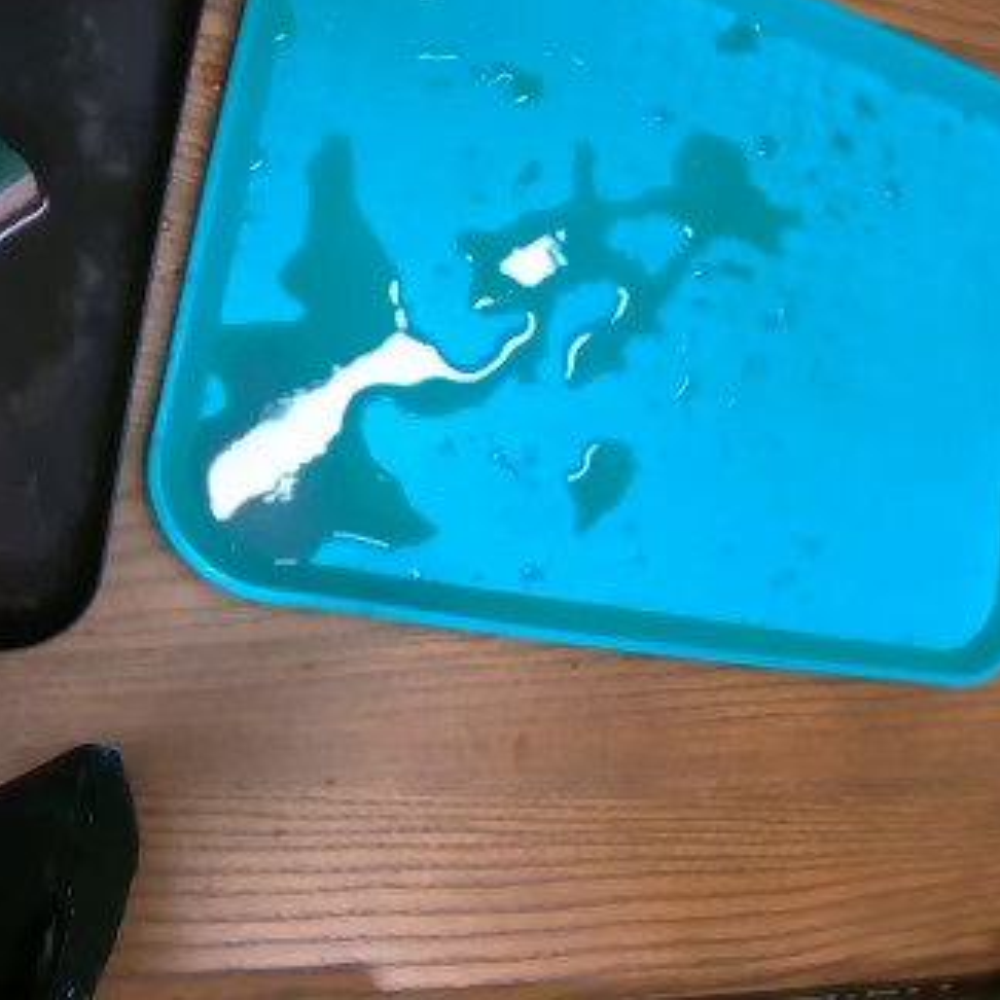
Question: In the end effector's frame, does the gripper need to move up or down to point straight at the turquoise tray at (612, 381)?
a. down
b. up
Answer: a

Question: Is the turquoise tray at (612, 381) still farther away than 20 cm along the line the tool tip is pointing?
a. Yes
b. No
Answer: a

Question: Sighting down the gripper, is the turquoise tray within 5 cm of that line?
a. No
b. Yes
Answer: a

